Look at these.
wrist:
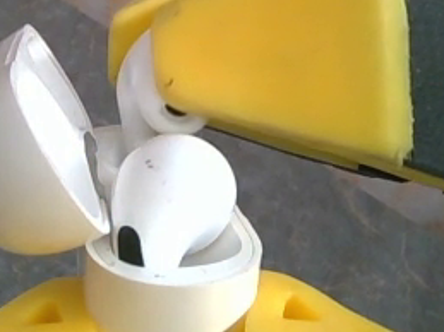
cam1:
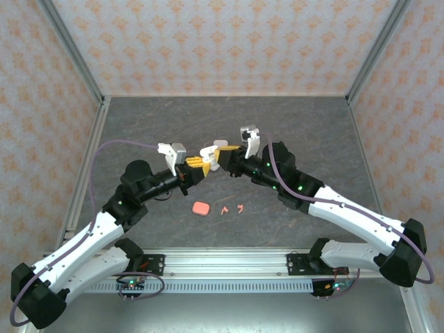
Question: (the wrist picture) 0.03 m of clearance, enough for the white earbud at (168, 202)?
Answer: Yes

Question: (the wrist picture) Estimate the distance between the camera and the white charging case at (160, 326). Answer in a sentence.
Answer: Its depth is about 0.07 m.

